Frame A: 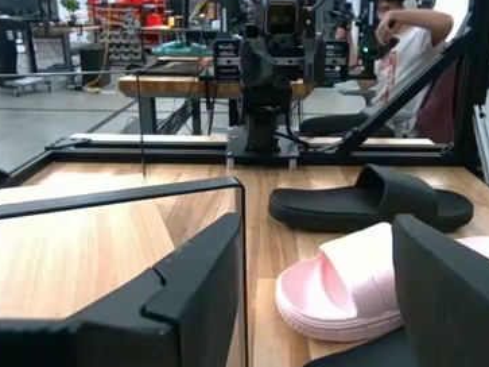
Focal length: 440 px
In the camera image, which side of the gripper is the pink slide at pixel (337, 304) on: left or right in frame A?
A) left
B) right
B)
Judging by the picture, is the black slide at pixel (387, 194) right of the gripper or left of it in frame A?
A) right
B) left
A)
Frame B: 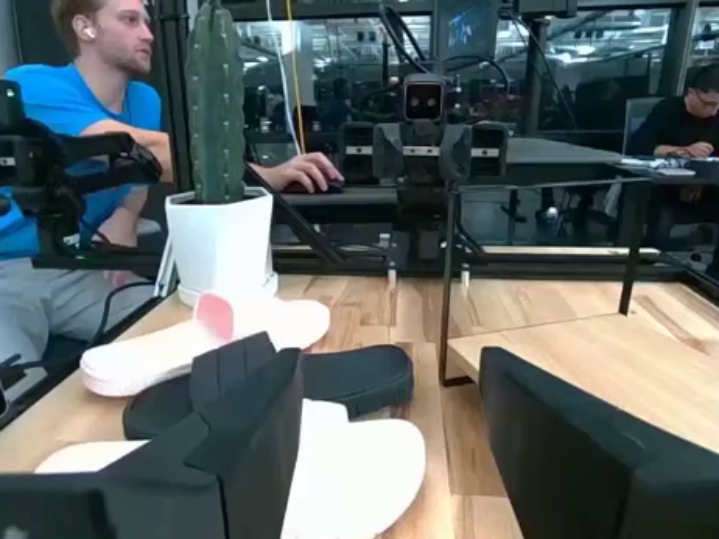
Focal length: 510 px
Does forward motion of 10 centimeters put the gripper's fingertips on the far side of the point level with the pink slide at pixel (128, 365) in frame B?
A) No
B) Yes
A)
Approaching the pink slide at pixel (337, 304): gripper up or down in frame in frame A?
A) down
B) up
A)
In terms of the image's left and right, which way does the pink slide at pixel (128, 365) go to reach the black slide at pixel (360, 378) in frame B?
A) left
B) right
B)
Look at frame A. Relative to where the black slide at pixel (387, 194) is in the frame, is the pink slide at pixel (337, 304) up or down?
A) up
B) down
B)
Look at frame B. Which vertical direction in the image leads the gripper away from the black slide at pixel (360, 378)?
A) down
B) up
B)
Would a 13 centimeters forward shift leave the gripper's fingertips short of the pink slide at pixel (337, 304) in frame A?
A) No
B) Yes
B)
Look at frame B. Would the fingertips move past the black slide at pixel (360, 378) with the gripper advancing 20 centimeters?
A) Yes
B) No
B)
